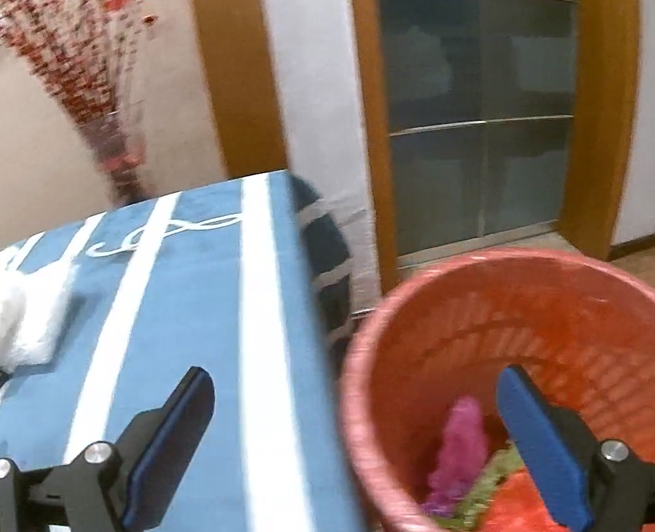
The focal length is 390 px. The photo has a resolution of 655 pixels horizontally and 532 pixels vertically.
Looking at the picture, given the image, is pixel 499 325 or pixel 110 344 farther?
pixel 499 325

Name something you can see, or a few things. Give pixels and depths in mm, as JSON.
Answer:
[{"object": "bag", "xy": [43, 315], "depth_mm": 284}]

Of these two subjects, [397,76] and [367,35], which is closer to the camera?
[367,35]

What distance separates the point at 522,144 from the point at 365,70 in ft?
2.81

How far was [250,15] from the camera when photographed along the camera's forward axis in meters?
0.76

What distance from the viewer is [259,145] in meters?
0.94

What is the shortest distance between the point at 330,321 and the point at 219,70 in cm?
62.6

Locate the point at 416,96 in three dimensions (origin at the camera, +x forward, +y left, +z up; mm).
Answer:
(1233, -299, 584)

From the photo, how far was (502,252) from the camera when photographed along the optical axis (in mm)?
326

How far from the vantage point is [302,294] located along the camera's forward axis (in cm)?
31.3

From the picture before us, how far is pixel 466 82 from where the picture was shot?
1.22 m

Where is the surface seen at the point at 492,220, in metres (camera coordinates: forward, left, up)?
(1.567, -0.701, 0.196)

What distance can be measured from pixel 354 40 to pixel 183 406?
37.23 inches

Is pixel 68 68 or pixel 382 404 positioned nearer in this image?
pixel 382 404

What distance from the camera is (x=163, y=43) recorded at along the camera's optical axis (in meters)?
0.76

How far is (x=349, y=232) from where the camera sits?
44.43 inches

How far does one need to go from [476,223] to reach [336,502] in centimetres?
155.2

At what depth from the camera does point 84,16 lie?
448 millimetres
